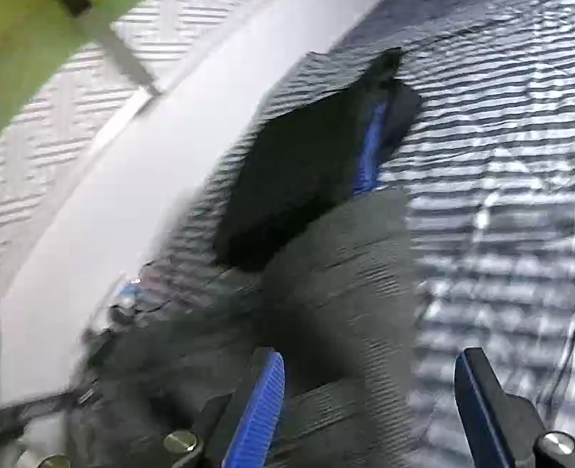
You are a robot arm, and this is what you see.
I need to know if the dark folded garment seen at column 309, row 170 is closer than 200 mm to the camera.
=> no
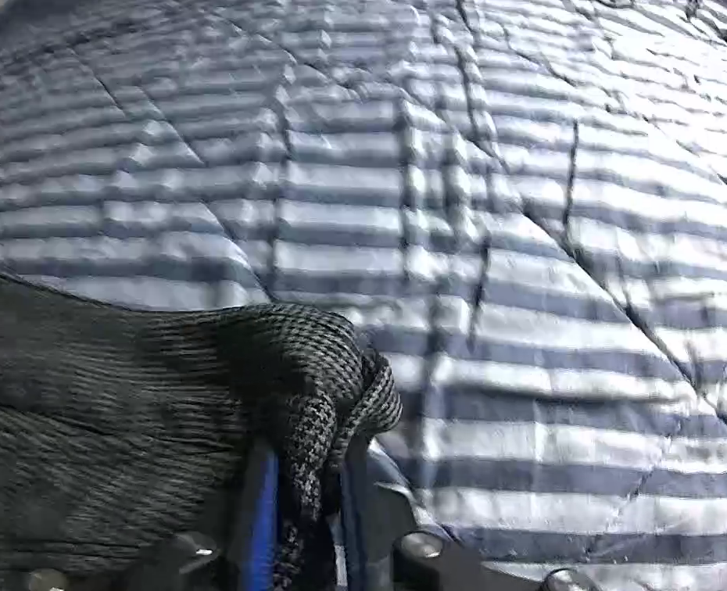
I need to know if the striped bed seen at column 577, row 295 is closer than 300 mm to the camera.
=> yes
